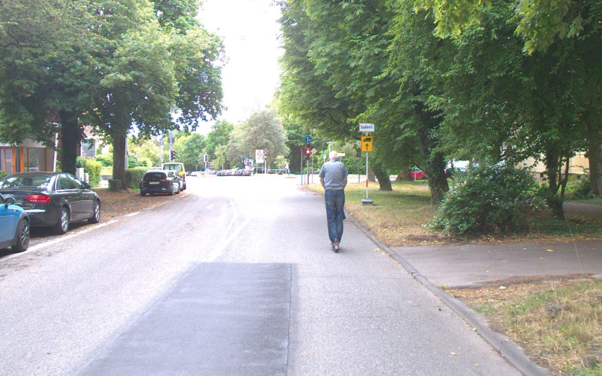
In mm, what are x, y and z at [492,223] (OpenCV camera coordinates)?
(3942, 693, 12277)

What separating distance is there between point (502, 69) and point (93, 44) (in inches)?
497

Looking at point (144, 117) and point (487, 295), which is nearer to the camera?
point (487, 295)

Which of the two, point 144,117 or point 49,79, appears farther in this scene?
point 144,117

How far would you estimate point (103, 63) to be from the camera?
22709 mm

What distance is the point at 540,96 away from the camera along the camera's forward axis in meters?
13.0

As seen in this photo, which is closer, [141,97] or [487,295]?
[487,295]

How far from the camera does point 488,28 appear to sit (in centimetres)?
1203

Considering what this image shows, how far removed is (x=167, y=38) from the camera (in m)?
21.1

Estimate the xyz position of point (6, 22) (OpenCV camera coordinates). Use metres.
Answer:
(-7.80, -4.18, 15.68)

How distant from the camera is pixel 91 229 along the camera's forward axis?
15440 mm

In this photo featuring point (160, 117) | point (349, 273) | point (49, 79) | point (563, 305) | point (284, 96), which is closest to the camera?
point (563, 305)

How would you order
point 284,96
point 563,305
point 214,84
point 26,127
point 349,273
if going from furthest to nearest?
point 284,96 → point 214,84 → point 26,127 → point 349,273 → point 563,305

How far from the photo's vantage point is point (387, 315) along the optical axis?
21.4 ft

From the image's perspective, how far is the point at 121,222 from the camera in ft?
57.2

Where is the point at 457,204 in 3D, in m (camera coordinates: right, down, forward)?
(3.26, 0.33, 12.41)

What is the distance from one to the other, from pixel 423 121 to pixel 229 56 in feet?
64.6

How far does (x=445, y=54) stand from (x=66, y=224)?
9.50 meters

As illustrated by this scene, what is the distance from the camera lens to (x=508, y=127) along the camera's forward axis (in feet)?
44.4

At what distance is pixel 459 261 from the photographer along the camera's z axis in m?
10.1

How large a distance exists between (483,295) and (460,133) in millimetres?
8079

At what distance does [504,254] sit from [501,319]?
5.02 metres

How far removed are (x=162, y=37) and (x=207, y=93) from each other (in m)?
12.0
